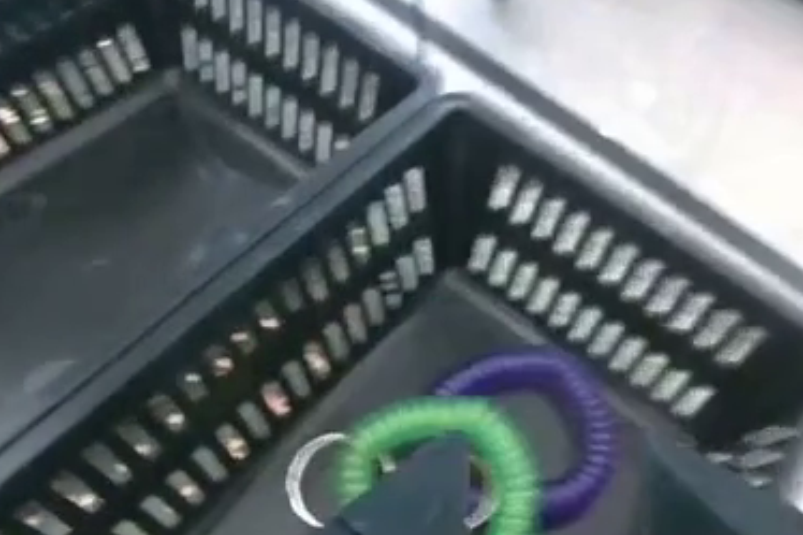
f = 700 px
How far left or right of the fingertips is the purple coil @ column 567, row 413?
Right by 0.8cm.
Along the gripper's axis, how far is the purple coil @ column 567, row 413 ahead of the jaws?
A. 2.0cm
B. 7.2cm
C. 1.0cm
D. 3.8cm
B
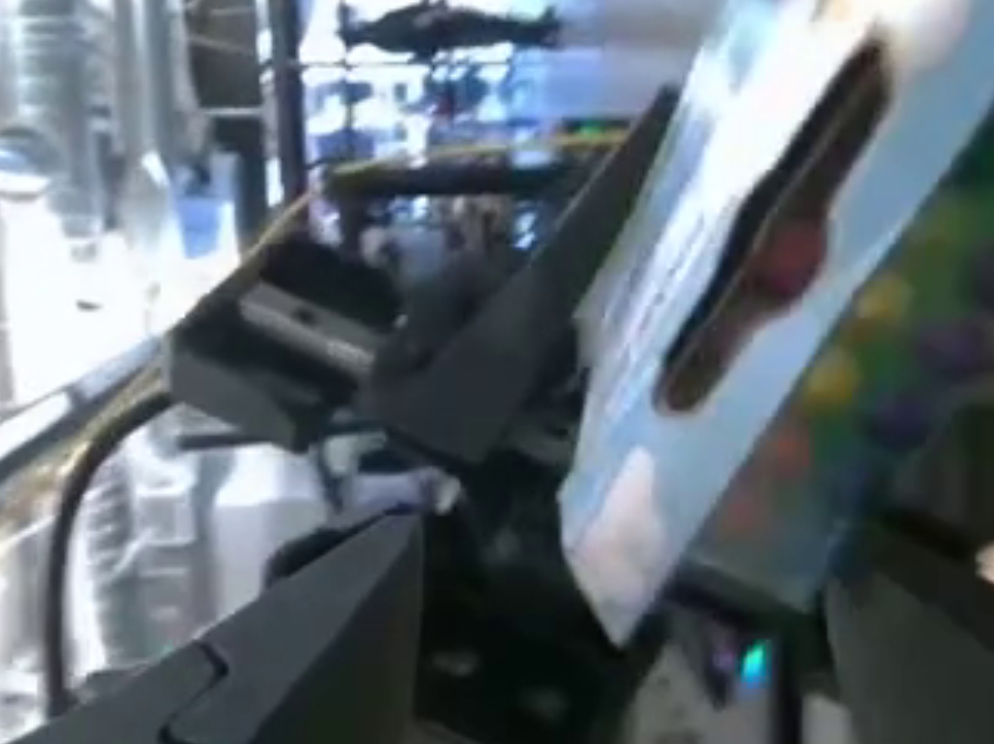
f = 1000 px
How far left or right of the fingertips is the blue-and-white box @ column 896, row 192?
A. left by 2.1cm
B. right by 2.1cm
B
